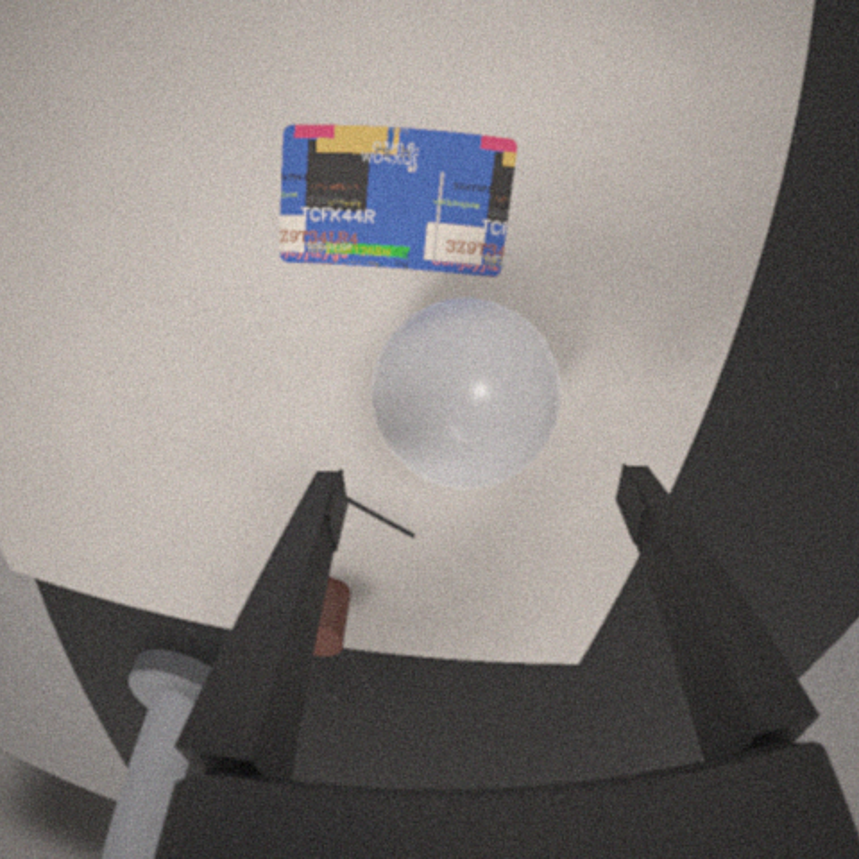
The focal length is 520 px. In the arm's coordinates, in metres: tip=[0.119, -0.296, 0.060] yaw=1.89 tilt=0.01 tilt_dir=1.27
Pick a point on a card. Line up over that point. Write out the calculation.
Card: pixel (396, 197)
Where the gripper would land: (483, 474)
Error right in the image ~ -0.028 m
Error up in the image ~ 0.079 m
Image right, in the arm's axes = (cos(yaw), sin(yaw)) = (cos(1.89), sin(1.89)) = (-0.314, 0.949)
Image up, in the arm's axes = (-sin(yaw), cos(yaw)) = (-0.949, -0.314)
Move = error right * image right + error up * image up = -0.028 * (-0.314, 0.949) + 0.079 * (-0.949, -0.314) = (-0.066, -0.051) m
New position = tip + move = (0.119, -0.296) + (-0.066, -0.051) = (0.053, -0.347) m
Distance to move = sqrt((-0.066)**2 + (-0.051)**2) = 0.083 m
Lined up before moving (within 0.02 m)? 0.083 >= 0.02, so no
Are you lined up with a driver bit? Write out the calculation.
Driver bit: pixel (380, 518)
Where the gripper would land: (483, 474)
Error right in the image ~ -0.044 m
Error up in the image ~ -0.071 m
Image right, in the arm's axes = (cos(yaw), sin(yaw)) = (cos(1.89), sin(1.89)) = (-0.314, 0.949)
Image up, in the arm's axes = (-sin(yaw), cos(yaw)) = (-0.949, -0.314)
Move = error right * image right + error up * image up = -0.044 * (-0.314, 0.949) + (-0.071) * (-0.949, -0.314) = (0.081, -0.019) m
New position = tip + move = (0.119, -0.296) + (0.081, -0.019) = (0.200, -0.315) m
Distance to move = sqrt(0.081**2 + (-0.019)**2) = 0.083 m
Lined up (within 0.02 m)? 0.083 >= 0.02, so no
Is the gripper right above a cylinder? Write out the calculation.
Cylinder: pixel (333, 618)
Where the gripper would land: (483, 474)
Error right in the image ~ -0.072 m
Error up in the image ~ -0.118 m
Image right, in the arm's axes = (cos(yaw), sin(yaw)) = (cos(1.89), sin(1.89)) = (-0.314, 0.949)
Image up, in the arm's axes = (-sin(yaw), cos(yaw)) = (-0.949, -0.314)
Move = error right * image right + error up * image up = -0.072 * (-0.314, 0.949) + (-0.118) * (-0.949, -0.314) = (0.135, -0.031) m
New position = tip + move = (0.119, -0.296) + (0.135, -0.031) = (0.254, -0.327) m
Distance to move = sqrt(0.135**2 + (-0.031)**2) = 0.139 m
Lined up (within 0.02 m)? 0.139 >= 0.02, so no
